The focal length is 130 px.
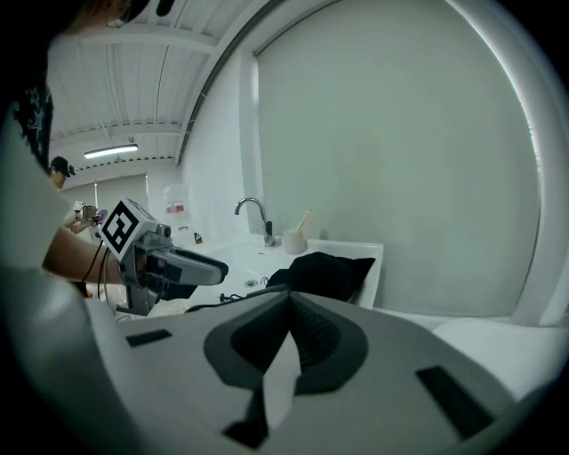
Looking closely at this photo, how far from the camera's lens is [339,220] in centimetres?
62.0

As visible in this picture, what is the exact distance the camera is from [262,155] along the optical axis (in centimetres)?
88.9

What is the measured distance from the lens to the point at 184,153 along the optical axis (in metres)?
2.661

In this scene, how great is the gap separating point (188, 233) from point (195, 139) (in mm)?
1717

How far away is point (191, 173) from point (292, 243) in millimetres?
2560

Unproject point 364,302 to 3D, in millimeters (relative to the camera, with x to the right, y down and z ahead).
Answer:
(148, 150, 221)

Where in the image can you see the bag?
[324, 270]

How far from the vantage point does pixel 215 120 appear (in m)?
1.086

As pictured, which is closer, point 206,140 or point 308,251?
point 308,251

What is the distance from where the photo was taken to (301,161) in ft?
2.274

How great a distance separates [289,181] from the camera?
77.5 cm

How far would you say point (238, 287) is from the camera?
57.9 cm

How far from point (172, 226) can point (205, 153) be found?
36.80 inches

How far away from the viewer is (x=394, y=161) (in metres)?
0.417

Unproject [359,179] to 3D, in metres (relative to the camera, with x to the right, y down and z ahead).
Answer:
(0.309, -0.198, 0.524)

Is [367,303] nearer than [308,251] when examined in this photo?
Yes

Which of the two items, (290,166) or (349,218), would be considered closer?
(349,218)

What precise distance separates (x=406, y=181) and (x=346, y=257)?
381 millimetres
